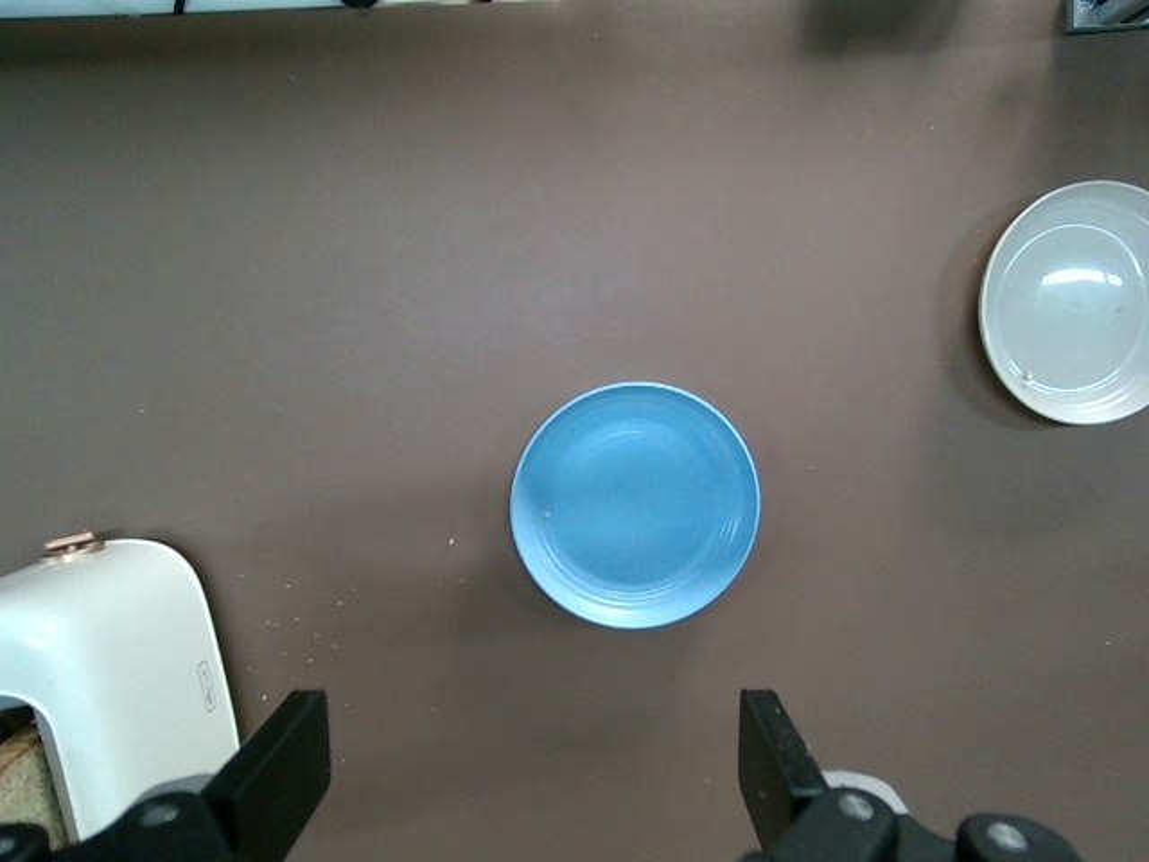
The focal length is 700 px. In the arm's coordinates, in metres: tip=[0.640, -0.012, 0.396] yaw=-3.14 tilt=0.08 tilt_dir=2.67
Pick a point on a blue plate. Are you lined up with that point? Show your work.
Blue plate: pixel (636, 503)
Spot straight below the gripper: (533, 458)
Offset right in the picture ≈ 0.082 m
Offset up in the picture ≈ -0.041 m
Picture right, in the arm's axes = (cos(yaw), sin(yaw)) = (cos(-3.14), sin(-3.14)) = (-1.000, -0.002)
Picture up, in the arm's axes = (-sin(yaw), cos(yaw)) = (0.002, -1.000)
Move = offset right × picture right + offset up × picture up = 0.082 × (-1.000, -0.002) + (-0.041) × (0.002, -1.000) = (-0.082, 0.041) m
New position = tip + move = (0.640, -0.012) + (-0.082, 0.041) = (0.558, 0.029) m
Distance to move = √((-0.082)² + 0.041²) = 0.092 m
Lined up (within 0.02 m)? 0.092 ≥ 0.02, so no
